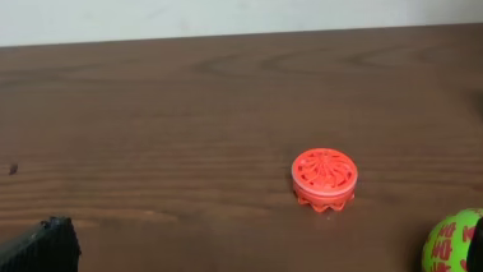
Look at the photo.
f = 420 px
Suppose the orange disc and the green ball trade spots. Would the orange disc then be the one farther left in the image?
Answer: No.
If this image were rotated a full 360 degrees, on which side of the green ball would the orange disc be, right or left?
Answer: Left.
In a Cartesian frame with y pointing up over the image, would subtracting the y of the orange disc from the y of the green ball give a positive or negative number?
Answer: Negative.
